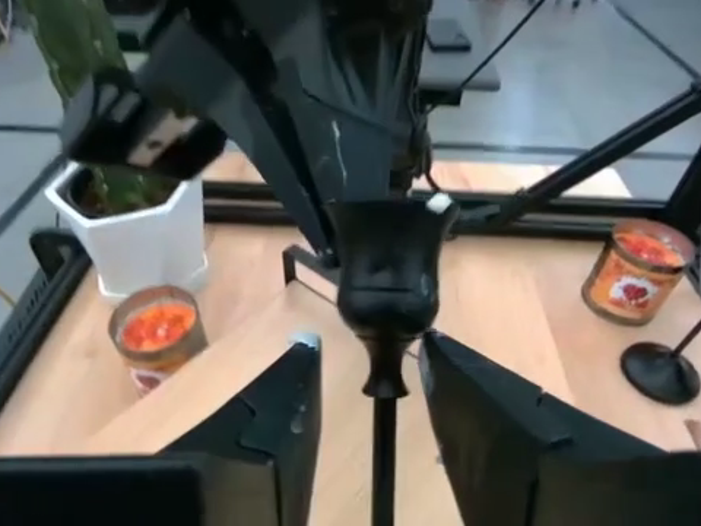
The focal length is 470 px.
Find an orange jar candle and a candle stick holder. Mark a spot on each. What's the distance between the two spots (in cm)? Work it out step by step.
Orange jar candle: at (646, 256), depth ≈ 46.6 cm
Candle stick holder: at (659, 370), depth ≈ 45.6 cm
Gap across the image ≈ 11.1 cm
Depth gap = 46.6 − 45.6 = 1.0 cm
Straight-line distance = √(gap across the image² + depth gap²) = √(11.1² + 1.0²) = 11.1 cm
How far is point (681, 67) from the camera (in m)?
3.053
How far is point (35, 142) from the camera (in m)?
2.527
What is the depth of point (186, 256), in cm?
50.6
